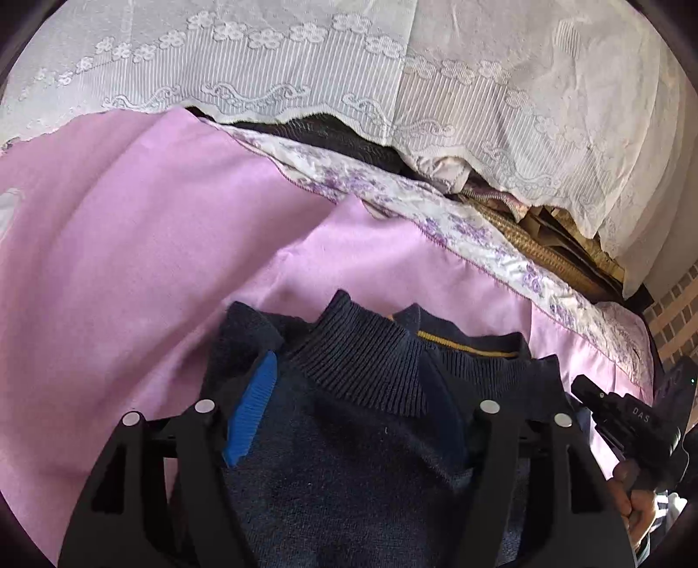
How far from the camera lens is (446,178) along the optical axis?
1.278 ft

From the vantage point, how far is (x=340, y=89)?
1.030ft

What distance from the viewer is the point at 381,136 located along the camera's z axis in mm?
363

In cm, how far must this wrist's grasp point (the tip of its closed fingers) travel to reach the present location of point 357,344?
2.0

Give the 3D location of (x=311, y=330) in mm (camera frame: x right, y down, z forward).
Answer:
(-20, 24, 145)

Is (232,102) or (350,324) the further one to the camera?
(232,102)

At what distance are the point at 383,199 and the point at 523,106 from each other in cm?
28.9

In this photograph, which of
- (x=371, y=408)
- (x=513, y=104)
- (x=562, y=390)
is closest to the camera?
(x=371, y=408)

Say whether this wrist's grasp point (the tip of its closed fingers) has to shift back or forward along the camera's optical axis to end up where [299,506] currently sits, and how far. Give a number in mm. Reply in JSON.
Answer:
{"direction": "back", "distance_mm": 46}

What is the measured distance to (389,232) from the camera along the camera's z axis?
0.748ft

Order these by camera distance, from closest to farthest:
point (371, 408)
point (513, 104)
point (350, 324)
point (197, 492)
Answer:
point (197, 492) < point (371, 408) < point (350, 324) < point (513, 104)

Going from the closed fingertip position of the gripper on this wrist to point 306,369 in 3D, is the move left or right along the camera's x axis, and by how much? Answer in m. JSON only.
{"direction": "left", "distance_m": 0.021}

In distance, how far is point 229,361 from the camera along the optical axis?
4.42 inches

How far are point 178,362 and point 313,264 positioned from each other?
0.355 feet

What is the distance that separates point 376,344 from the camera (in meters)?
0.153

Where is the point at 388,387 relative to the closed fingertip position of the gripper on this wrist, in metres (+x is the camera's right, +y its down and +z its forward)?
(0.024, 0.022, 0.012)

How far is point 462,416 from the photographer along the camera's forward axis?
0.238 ft

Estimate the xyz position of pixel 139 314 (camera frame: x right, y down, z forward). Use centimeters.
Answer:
(-11.8, 1.6, 11.8)

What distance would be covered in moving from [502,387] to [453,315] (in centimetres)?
7.8

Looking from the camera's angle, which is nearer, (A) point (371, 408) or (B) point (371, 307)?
(A) point (371, 408)

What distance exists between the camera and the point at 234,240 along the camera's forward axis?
18.7 centimetres

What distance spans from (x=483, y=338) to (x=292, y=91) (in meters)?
0.402

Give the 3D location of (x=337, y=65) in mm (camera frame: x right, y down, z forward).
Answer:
(-14, -313, 287)

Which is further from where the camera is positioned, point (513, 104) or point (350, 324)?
point (513, 104)

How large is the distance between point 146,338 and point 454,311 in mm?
233

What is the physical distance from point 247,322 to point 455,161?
1.302 feet

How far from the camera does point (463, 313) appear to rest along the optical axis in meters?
0.227
